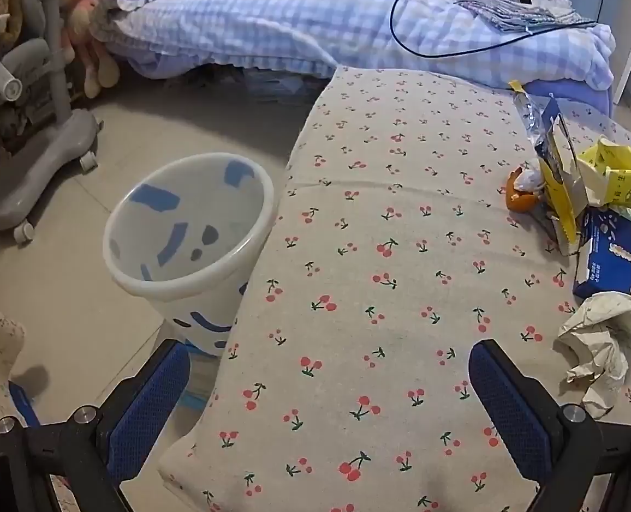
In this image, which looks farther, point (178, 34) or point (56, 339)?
point (178, 34)

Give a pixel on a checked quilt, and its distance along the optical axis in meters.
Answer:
[286, 20], 0.609 meters

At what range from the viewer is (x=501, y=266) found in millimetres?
239

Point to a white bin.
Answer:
(188,229)

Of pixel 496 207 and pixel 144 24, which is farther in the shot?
pixel 144 24

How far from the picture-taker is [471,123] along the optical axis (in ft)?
1.218

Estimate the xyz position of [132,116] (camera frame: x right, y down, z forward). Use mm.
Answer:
(-716, -532, 1094)

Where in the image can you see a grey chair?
(29, 98)

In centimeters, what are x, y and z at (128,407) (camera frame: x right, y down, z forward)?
(-4.2, 3.4, 6.2)

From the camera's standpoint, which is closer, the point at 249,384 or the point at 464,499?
the point at 464,499

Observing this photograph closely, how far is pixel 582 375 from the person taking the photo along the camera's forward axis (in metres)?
0.165

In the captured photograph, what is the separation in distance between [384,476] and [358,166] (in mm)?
270

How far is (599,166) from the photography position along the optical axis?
0.845ft

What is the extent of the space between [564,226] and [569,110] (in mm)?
363

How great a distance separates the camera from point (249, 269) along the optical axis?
0.283 metres

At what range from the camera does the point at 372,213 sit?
11.00 inches

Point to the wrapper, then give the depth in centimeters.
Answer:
[606,342], 15.7 centimeters

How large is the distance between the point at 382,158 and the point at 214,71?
3.808 ft

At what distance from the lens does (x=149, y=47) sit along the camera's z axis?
897mm

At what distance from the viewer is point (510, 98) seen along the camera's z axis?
42.5 cm

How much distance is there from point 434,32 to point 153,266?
578mm
